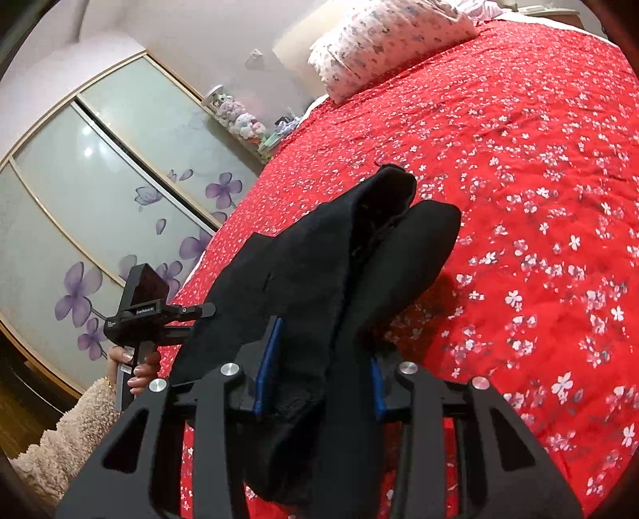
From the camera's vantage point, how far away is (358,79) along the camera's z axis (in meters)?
0.764

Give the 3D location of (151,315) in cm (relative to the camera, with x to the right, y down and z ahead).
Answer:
(-20.0, 6.5, 23.9)

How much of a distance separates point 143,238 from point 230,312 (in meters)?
1.682

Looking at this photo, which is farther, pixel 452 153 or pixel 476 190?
pixel 452 153

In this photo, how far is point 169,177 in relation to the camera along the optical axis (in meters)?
1.601

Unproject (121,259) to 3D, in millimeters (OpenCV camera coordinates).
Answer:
(-1371, -7, 1304)

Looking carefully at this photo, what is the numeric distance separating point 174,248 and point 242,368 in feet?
6.055

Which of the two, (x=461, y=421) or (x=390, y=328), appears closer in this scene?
(x=461, y=421)

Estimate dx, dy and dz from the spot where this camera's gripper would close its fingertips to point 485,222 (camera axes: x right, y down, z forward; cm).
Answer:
(12.1, -6.4, 2.0)

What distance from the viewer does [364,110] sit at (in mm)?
615

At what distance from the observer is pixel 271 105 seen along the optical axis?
68.76 inches

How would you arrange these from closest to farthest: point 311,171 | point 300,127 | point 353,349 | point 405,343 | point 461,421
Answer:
1. point 461,421
2. point 353,349
3. point 405,343
4. point 311,171
5. point 300,127

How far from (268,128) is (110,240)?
1.601 m

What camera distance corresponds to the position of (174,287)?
5.128ft

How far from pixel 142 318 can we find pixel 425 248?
30.7 cm

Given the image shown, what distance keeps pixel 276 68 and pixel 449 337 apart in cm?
206.5

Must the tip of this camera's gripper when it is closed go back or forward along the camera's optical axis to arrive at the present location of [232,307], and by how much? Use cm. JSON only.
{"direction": "forward", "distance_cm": 11.6}

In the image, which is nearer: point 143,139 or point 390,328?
point 390,328

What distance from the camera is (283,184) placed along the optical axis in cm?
65.0

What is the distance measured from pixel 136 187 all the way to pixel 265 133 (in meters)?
1.168

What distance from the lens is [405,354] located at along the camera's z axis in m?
0.138

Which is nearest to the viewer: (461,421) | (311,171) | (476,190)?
(461,421)

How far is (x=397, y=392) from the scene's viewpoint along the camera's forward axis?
0.070 m

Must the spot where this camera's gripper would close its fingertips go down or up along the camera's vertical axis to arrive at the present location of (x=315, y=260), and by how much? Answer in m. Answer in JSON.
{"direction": "up", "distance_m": 0.036}

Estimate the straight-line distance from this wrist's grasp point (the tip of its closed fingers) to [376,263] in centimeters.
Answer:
4.6

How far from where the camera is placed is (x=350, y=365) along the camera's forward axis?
104mm

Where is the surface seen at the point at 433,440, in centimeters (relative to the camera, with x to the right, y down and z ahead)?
(2.9, 4.6, 4.6)
